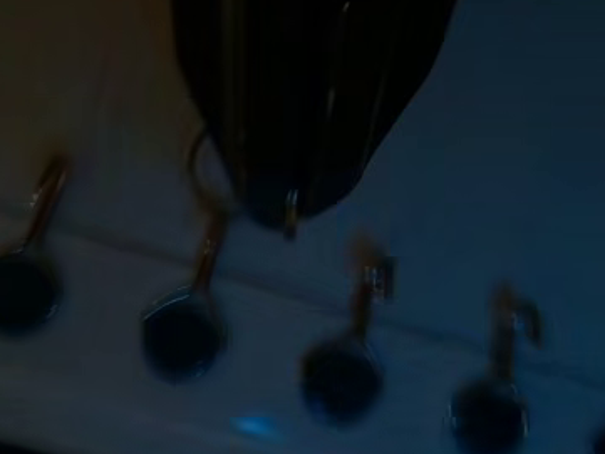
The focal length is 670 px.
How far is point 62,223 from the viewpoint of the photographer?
12.9 centimetres

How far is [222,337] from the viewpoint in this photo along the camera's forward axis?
0.450 feet

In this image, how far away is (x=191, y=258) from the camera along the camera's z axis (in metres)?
0.137

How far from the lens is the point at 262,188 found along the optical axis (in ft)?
0.281

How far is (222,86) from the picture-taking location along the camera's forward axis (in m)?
0.075

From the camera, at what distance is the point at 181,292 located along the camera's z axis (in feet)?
0.445

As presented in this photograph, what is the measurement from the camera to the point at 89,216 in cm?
13.1

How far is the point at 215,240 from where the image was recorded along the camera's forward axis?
137 mm

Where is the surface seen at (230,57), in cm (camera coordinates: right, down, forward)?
(-0.8, -1.8, 7.2)

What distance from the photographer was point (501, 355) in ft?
0.494
